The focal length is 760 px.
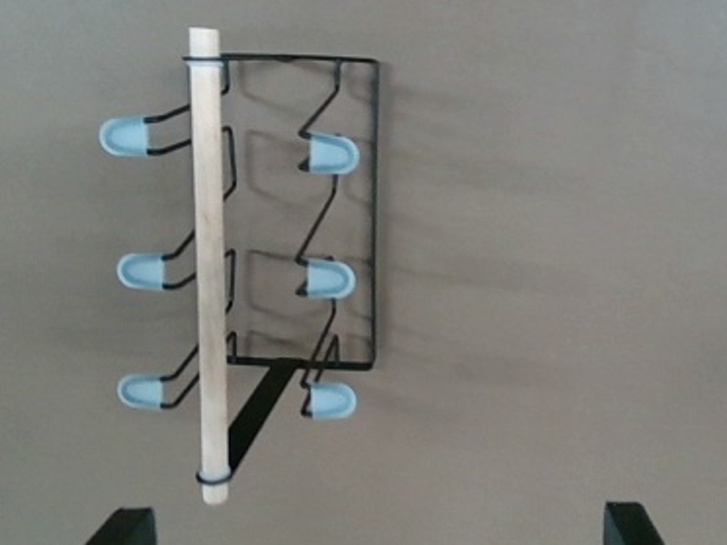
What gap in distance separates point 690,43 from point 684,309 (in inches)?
7.43

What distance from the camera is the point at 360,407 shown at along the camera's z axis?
59.0 centimetres

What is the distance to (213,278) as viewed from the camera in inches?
15.45

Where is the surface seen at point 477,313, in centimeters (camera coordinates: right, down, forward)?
(8.5, 3.0, 55.7)

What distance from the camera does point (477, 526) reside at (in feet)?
1.986

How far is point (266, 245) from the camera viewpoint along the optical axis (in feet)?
1.852

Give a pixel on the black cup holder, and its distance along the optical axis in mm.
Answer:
(352, 215), 549 mm

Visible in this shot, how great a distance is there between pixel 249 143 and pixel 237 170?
22 millimetres

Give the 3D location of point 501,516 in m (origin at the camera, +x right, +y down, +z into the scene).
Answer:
(0.110, 0.193, 0.601)

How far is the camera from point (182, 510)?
25.03 inches

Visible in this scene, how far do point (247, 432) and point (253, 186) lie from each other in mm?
178

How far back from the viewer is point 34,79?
553 mm

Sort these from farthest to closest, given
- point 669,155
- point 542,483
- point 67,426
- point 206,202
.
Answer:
point 67,426 > point 542,483 > point 669,155 > point 206,202

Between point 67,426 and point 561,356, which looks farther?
point 67,426

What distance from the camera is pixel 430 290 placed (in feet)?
1.826

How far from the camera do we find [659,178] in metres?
0.512

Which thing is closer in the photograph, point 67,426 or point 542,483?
point 542,483

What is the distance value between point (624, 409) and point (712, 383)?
0.068 m
